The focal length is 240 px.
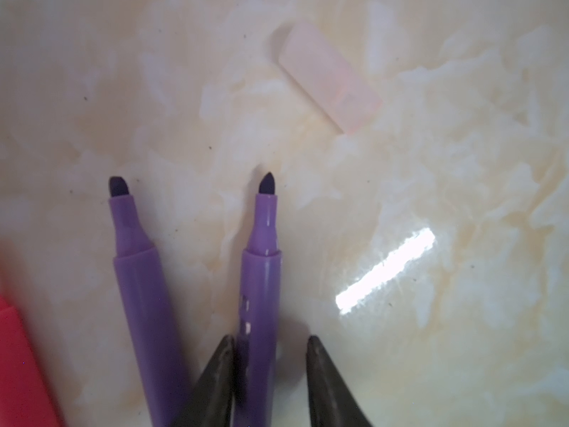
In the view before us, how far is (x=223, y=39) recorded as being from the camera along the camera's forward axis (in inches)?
3.40

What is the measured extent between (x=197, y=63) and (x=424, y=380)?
0.485 ft

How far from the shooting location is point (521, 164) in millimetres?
97

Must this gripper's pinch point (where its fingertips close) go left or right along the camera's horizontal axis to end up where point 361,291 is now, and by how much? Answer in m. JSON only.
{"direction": "right", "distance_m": 0.037}

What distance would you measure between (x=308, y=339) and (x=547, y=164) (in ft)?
0.360

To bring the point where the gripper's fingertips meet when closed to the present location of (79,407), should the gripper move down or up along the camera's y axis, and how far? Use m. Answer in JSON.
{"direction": "down", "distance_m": 0.026}

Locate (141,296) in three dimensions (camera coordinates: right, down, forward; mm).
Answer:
(-51, 28, 82)

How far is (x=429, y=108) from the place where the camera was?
3.65 inches

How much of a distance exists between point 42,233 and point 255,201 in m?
0.086

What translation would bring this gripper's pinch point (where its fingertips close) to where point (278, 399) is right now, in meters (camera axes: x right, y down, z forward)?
(0.004, 0.022, 0.006)

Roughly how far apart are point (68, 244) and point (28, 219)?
0.018 metres

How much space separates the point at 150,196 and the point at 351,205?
0.078 m

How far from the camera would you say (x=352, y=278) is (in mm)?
97

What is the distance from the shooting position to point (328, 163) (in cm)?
9.3

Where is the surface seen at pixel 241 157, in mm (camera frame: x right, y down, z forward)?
(-17, -20, 90)

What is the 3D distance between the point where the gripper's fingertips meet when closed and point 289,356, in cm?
1.1

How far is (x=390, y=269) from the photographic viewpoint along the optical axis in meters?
0.098

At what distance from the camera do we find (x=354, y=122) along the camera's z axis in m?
0.092

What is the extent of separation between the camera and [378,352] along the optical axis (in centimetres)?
10.0

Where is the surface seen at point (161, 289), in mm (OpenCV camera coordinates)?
(-46, 27, 86)

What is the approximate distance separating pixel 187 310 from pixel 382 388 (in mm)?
86

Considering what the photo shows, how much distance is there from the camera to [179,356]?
0.298ft
